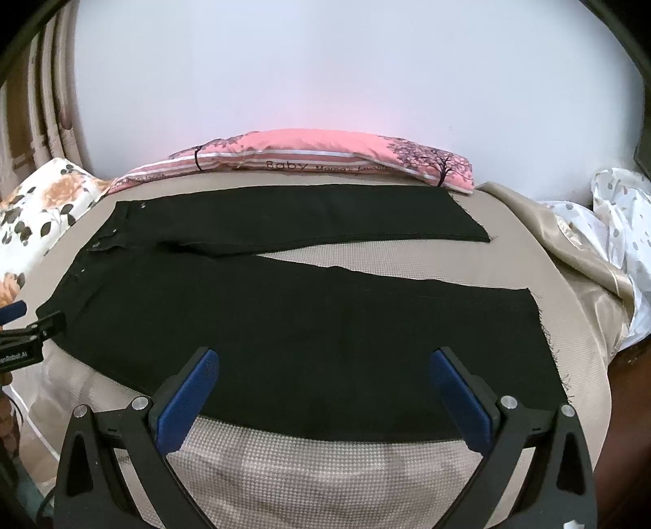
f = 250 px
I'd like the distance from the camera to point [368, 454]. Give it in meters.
0.149 meters
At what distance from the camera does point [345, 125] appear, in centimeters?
59.4 centimeters
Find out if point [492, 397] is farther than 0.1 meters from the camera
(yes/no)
no
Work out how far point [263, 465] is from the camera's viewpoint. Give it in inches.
5.5 inches
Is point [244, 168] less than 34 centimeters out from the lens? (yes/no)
no
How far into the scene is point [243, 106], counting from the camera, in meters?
0.577 meters
